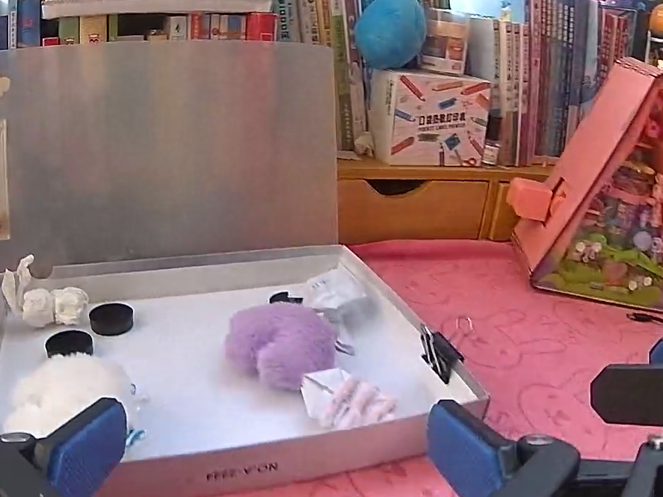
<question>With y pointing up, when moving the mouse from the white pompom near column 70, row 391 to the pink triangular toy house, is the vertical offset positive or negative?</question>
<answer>positive</answer>
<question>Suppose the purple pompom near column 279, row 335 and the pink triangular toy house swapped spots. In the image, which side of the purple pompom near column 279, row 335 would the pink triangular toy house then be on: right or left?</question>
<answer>left</answer>
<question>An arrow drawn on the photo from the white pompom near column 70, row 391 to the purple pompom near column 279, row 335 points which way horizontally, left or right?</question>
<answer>right</answer>
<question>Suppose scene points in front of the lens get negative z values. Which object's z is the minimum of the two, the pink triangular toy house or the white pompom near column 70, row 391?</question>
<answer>the pink triangular toy house</answer>
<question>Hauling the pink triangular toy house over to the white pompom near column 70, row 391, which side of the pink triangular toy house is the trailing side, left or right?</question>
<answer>right</answer>
